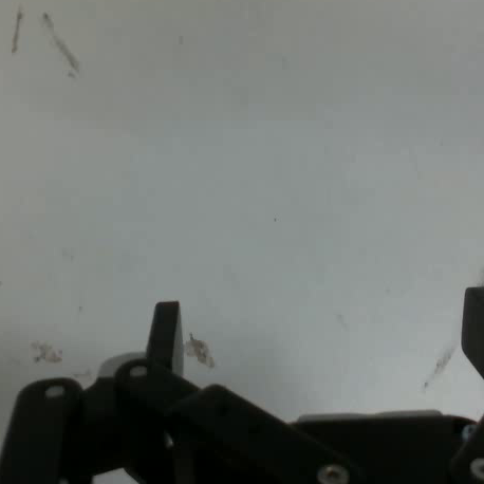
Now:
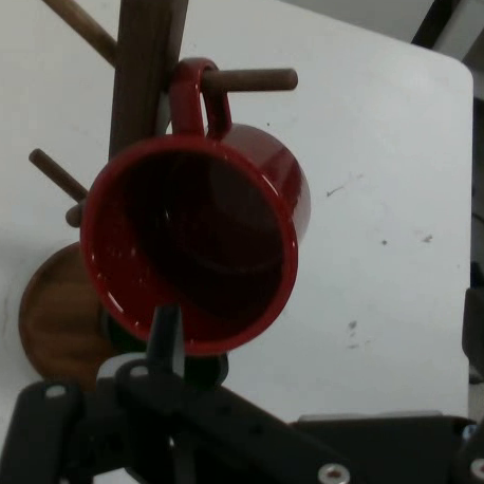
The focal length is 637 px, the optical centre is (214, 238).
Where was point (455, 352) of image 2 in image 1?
out of view
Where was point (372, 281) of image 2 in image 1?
out of view
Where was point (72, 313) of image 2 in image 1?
out of view
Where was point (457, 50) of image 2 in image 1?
out of view
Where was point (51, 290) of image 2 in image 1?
out of view
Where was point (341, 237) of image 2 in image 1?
out of view
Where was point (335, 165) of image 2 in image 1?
out of view
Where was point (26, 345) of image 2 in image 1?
out of view
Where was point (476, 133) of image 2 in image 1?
out of view
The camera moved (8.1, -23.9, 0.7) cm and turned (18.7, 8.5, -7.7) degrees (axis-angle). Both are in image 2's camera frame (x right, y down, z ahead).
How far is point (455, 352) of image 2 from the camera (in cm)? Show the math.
In image 1: out of view, so can't triangulate
Depth: about 55.6 cm
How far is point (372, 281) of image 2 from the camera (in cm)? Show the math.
In image 1: out of view, so can't triangulate
Depth: about 57.8 cm
